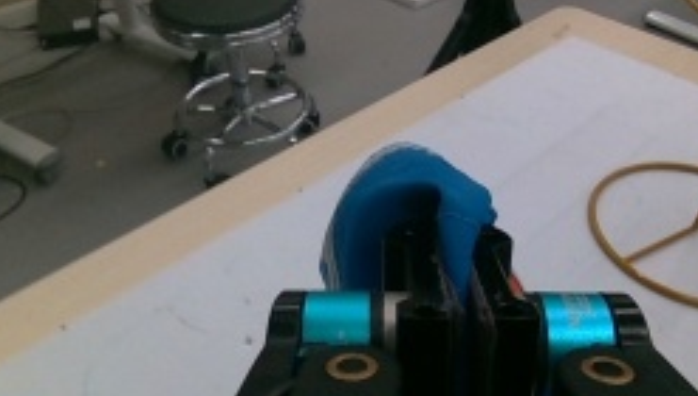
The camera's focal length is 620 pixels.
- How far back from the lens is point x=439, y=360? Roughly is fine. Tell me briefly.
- Point x=439, y=360 lies at roughly 80 millimeters from the camera.
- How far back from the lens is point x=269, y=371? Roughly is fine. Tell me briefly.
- Point x=269, y=371 lies at roughly 78 millimeters from the camera.
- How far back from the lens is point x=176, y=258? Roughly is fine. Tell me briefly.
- Point x=176, y=258 lies at roughly 471 millimeters from the camera.
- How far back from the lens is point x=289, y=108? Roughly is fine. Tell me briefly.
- Point x=289, y=108 lies at roughly 1628 millimeters from the camera.
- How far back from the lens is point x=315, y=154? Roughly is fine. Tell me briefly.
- Point x=315, y=154 lies at roughly 569 millimeters from the camera.
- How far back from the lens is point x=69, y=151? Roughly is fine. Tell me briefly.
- Point x=69, y=151 lies at roughly 1617 millimeters from the camera.
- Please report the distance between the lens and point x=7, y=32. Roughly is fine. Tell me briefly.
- The scene depth at point x=7, y=32 is 2137 millimeters.
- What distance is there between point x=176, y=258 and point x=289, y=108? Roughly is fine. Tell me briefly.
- The estimated distance from point x=289, y=108 to point x=176, y=258 is 1189 millimeters.
